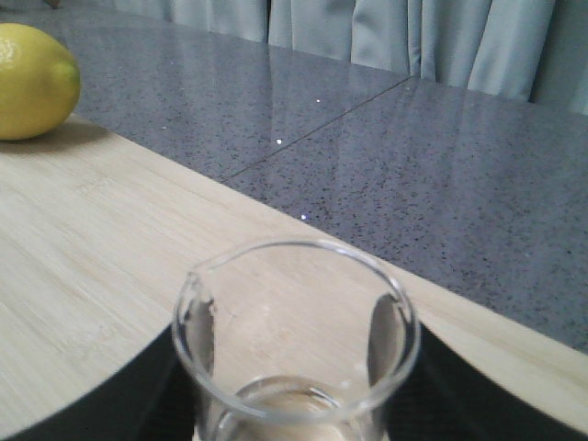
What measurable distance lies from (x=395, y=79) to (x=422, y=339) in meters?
0.43

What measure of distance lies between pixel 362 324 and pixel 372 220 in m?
0.14

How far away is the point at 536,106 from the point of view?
16.96 inches

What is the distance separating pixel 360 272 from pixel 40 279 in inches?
5.47

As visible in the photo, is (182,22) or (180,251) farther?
(182,22)

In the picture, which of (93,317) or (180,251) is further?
(180,251)

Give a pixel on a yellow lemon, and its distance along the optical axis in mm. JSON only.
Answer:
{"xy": [32, 81], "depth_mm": 247}

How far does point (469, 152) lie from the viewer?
0.34 meters

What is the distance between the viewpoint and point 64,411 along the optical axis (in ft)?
0.23

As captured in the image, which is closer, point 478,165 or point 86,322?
point 86,322

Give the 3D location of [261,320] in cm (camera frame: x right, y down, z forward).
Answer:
(-1.0, 2.9, 12.0)

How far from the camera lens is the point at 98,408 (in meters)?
0.07

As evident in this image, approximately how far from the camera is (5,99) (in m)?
0.24

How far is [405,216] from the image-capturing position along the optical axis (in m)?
0.26

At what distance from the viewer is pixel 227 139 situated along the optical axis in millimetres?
340

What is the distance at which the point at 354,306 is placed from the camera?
0.372 feet

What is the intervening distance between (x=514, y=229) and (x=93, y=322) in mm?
218

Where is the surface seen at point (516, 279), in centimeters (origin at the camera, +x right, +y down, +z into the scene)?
(10.5, 3.3, 21.7)

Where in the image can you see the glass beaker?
[299, 357]
